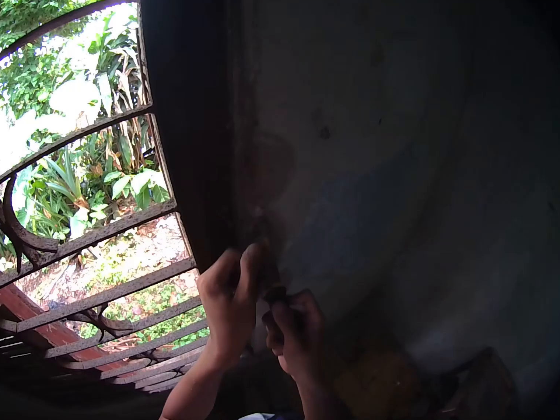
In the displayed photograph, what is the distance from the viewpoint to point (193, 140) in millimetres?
214

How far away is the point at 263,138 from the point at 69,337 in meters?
0.537

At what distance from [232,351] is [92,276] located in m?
2.291

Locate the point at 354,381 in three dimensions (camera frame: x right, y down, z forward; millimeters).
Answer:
(722, 1502, 1511)

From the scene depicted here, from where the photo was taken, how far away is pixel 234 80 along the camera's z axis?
173 mm

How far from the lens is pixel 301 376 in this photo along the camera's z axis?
0.265 metres

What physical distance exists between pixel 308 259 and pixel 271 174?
0.755 feet

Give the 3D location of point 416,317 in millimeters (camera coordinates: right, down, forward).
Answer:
(1039, 768, 1313)

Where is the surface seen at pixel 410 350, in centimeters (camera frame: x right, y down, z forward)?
(109.6, 110.2, 133.7)

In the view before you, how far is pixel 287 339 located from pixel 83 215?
2.258 meters

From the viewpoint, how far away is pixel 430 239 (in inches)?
45.96

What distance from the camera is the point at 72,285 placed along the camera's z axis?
1455 mm

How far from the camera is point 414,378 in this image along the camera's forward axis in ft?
4.297

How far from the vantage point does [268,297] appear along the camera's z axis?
0.837 ft

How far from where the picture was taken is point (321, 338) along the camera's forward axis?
262 mm

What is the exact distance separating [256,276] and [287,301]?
2.39 inches

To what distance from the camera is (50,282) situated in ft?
4.415
